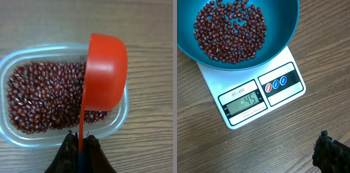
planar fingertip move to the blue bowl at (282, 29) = Right: 5.6 centimetres, up: 4.9 centimetres
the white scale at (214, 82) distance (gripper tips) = 17.0 centimetres
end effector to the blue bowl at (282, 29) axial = 16.6 centimetres
